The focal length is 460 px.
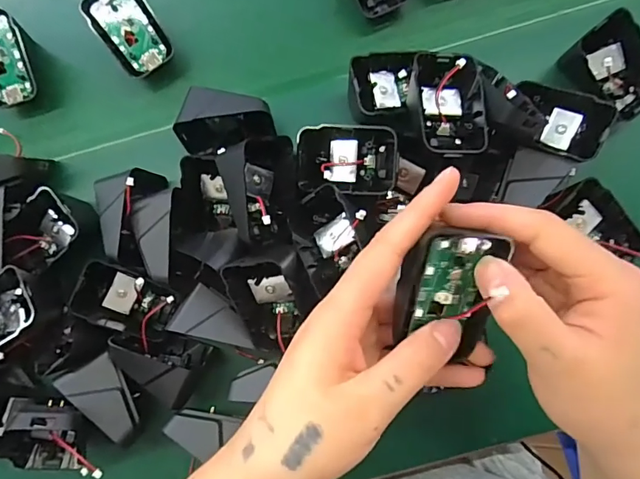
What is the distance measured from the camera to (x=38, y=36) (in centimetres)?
39.4

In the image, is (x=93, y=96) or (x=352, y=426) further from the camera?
(x=93, y=96)

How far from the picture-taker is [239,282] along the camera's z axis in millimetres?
296

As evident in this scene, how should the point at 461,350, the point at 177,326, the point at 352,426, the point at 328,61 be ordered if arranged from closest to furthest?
the point at 352,426 → the point at 461,350 → the point at 177,326 → the point at 328,61

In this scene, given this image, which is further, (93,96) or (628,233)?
(93,96)

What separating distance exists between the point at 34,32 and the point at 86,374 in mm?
289

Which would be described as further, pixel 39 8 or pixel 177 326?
pixel 39 8

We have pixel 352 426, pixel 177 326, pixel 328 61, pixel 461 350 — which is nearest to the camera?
pixel 352 426

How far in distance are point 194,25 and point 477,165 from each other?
0.856ft

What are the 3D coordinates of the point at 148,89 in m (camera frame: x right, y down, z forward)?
(-0.143, -0.125, 0.388)

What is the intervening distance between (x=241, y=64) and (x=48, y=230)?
0.661 feet

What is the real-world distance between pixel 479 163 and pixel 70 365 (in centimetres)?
31.9

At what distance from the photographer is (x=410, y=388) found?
200mm

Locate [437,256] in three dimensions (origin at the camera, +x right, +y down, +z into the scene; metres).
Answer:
(0.052, 0.007, 0.205)

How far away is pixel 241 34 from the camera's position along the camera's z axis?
39.5 centimetres

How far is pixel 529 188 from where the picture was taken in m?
0.31

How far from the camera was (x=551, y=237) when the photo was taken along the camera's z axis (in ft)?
0.66

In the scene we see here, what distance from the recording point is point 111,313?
33.9 cm

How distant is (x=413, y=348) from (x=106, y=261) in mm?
225

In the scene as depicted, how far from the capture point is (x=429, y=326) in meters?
0.22

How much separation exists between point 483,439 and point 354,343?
19.1 cm

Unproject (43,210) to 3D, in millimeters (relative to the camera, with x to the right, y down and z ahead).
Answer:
(-205, -21, 345)

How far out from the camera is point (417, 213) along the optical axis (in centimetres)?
20.5
